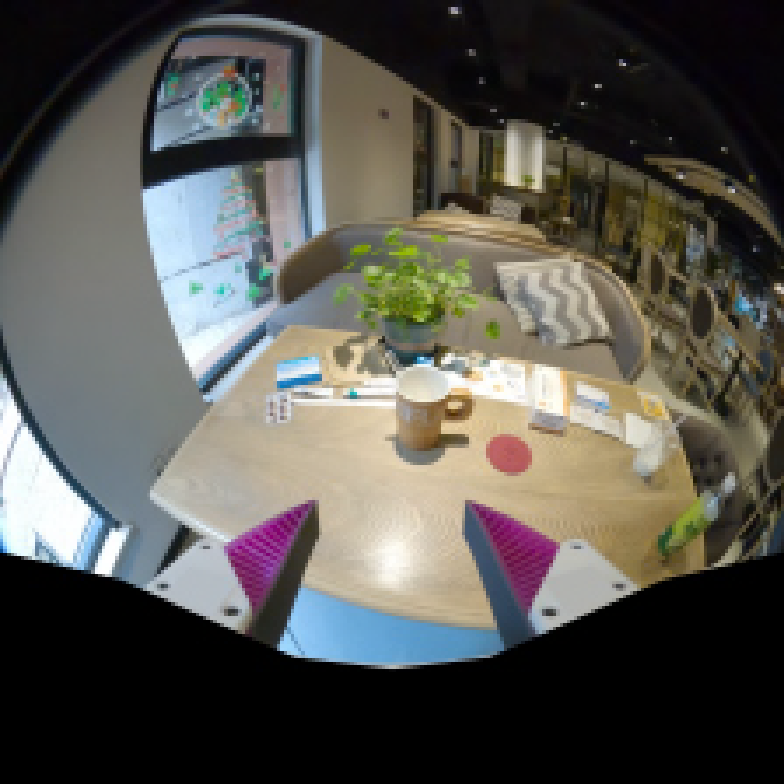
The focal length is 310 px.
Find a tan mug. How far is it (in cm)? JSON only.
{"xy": [425, 414], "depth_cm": 46.4}
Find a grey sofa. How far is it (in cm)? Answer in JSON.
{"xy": [470, 327], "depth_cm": 130.0}
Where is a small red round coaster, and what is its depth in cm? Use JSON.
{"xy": [509, 453], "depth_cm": 53.1}
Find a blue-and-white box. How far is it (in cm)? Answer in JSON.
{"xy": [299, 372], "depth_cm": 65.8}
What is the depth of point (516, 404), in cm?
62.9
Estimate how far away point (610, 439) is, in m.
0.546
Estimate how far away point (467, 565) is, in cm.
37.9
